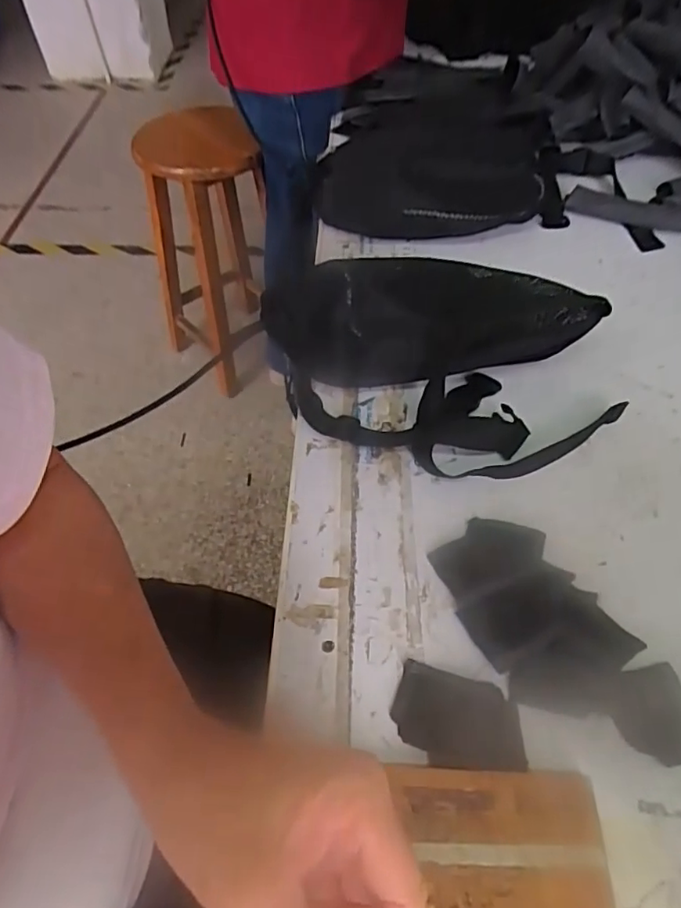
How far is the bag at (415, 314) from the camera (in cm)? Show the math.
Edge pixels: (261, 314), (610, 314)
True span ≈ 31.1 cm
Apparent span = 610 − 261 = 349 px
Focal length ≈ 570 px
Depth = focal length × true span / apparent span = 570 × 31.1 / 349 = 50.8 cm
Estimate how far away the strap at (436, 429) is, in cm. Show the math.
Edge pixels: (288, 400), (626, 406)
True span ≈ 28.1 cm
Apparent span = √((626 − 288)² + (406 − 400)²) = 338 px
Depth = focal length × true span / apparent span = 570 × 28.1 / 338 = 47.4 cm
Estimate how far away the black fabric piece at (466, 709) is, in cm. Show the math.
Edge pixels: (389, 710), (524, 751)
True span ≈ 8.4 cm
Apparent span = √((524 − 389)² + (751 − 710)²) = 141 px
Depth = focal length × true span / apparent span = 570 × 8.4 / 141 = 34.0 cm
